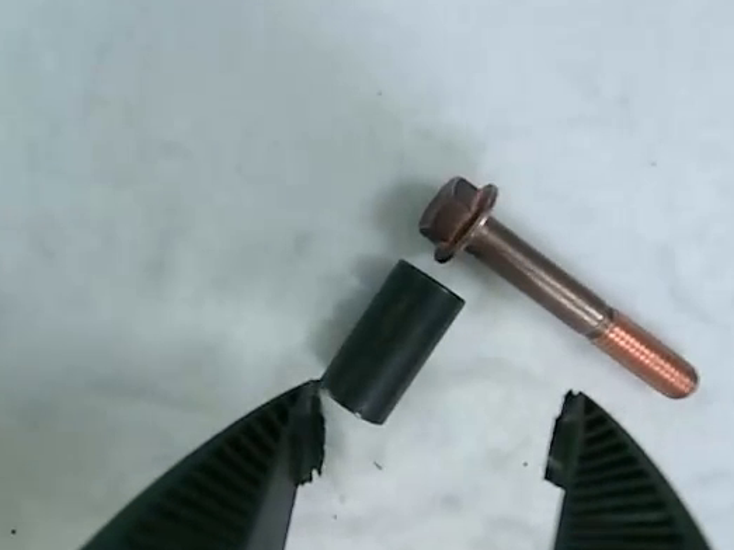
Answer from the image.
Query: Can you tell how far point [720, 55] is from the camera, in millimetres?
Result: 139 millimetres
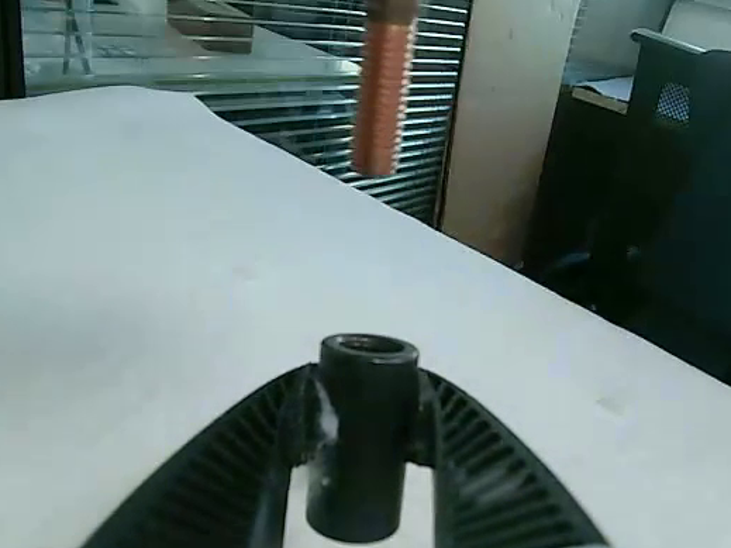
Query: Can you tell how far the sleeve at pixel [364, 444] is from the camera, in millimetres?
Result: 120 millimetres
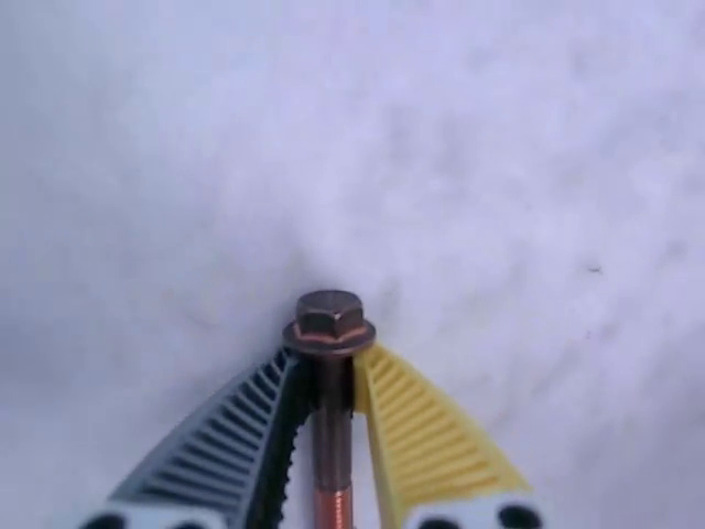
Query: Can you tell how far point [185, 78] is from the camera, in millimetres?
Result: 112 millimetres
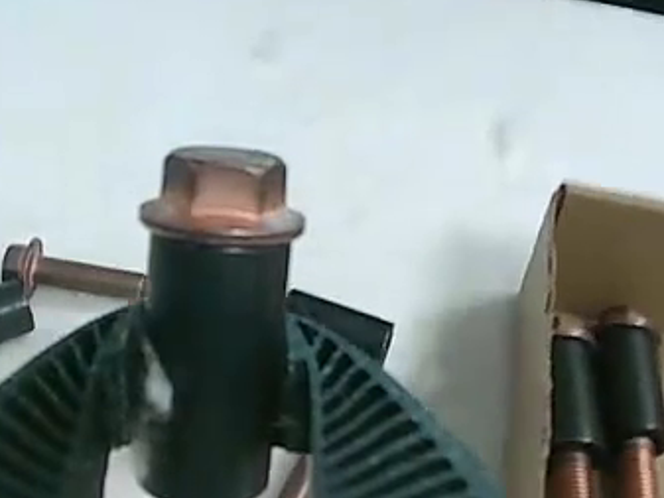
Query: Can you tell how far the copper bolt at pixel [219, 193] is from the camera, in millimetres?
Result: 116 millimetres
